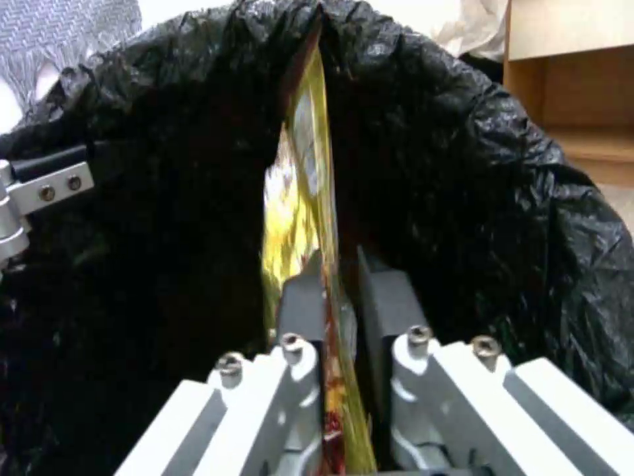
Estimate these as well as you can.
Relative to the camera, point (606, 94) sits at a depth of 1.07 m.
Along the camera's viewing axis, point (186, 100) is 0.17 m out.
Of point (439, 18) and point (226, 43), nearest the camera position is point (226, 43).
